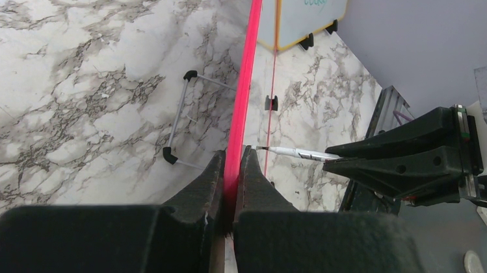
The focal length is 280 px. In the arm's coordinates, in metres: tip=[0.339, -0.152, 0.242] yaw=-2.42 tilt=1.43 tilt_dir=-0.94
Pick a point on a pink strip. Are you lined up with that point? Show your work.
Pink strip: at (246, 72)
Spot straight below the gripper: (135, 223)
Error right in the image ≈ -0.012 m (as if seen from straight overhead; perspective puts the point's pixel right of the landing spot)
Error up in the image ≈ 0.030 m
Image right, in the arm's axes = (cos(yaw), sin(yaw)) = (cos(-2.42), sin(-2.42)) = (-0.751, -0.661)
Image up, in the arm's axes = (-sin(yaw), cos(yaw)) = (0.661, -0.751)
Move = error right × image right + error up × image up = -0.012 × (-0.751, -0.661) + 0.030 × (0.661, -0.751) = (0.029, -0.015) m
Goal = tip + move = (0.339, -0.152) + (0.029, -0.015) = (0.368, -0.167) m
Length of the move = √(0.029² + (-0.015)²) = 0.033 m
Lined up (within 0.02 m)? 0.033 ≥ 0.02, so no
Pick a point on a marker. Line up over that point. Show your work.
Marker: at (299, 153)
Spot straight below the gripper: (135, 223)
Error right in the image ≈ 0.129 m
Error up in the image ≈ 0.065 m
Image right, in the arm's axes = (cos(yaw), sin(yaw)) = (cos(-2.42), sin(-2.42)) = (-0.751, -0.661)
Image up, in the arm's axes = (-sin(yaw), cos(yaw)) = (0.661, -0.751)
Move = error right × image right + error up × image up = 0.129 × (-0.751, -0.661) + 0.065 × (0.661, -0.751) = (-0.054, -0.134) m
Goal = tip + move = (0.339, -0.152) + (-0.054, -0.134) = (0.285, -0.286) m
Length of the move = √((-0.054)² + (-0.134)²) = 0.144 m
Lined up to begin with (within 0.02 m)? 0.144 ≥ 0.02, so no
